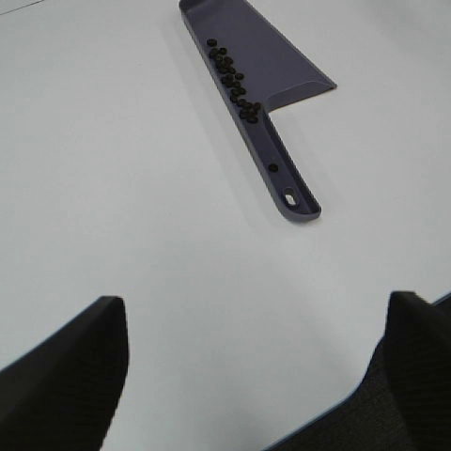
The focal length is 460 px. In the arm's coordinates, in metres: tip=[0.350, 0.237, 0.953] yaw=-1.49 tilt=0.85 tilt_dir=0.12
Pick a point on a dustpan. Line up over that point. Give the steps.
Dustpan: pixel (273, 66)
Where the gripper would land: (260, 403)
Offset right in the image ≈ 0.016 m
Offset up in the image ≈ 0.322 m
Image right, in the arm's axes = (cos(yaw), sin(yaw)) = (cos(-1.49), sin(-1.49)) = (0.081, -0.997)
Image up, in the arm's axes = (-sin(yaw), cos(yaw)) = (0.997, 0.081)
Move = offset right × image right + offset up × image up = 0.016 × (0.081, -0.997) + 0.322 × (0.997, 0.081) = (0.322, 0.010) m
Target = tip + move = (0.350, 0.237) + (0.322, 0.010) = (0.672, 0.247) m
Length of the move = √(0.322² + 0.010²) = 0.322 m
Lined up before moving (within 0.02 m)? 0.322 ≥ 0.02, so no
